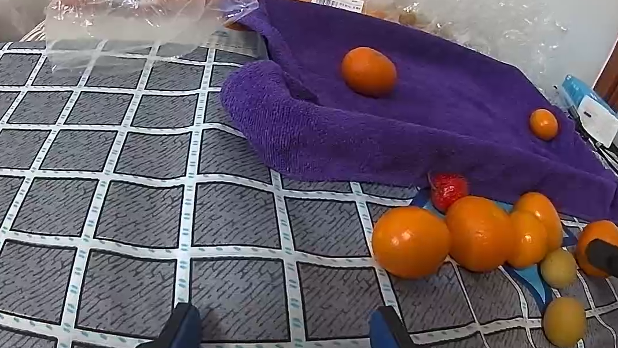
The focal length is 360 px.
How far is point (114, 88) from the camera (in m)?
0.199
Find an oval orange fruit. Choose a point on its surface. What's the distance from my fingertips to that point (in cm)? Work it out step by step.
Where the fingertips would meet: at (284, 315), depth: about 13.1 cm
Oval orange fruit: at (411, 241), depth: about 13.7 cm
Ahead = object depth - fingertip depth = 13.7 - 13.1 = 0.6 cm
Right of the fingertips: about 5.1 cm
Down from the fingertips: about -2.7 cm
Straight-line distance = sqrt(ahead^2 + right^2 + down^2) = sqrt(0.6^2 + 5.1^2 + (-2.7)^2) = 5.8 cm
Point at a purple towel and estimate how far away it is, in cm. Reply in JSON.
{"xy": [456, 111], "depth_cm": 27.1}
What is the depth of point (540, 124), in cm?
28.9
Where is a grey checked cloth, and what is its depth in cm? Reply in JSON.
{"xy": [35, 236], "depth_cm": 12.4}
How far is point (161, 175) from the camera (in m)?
0.162
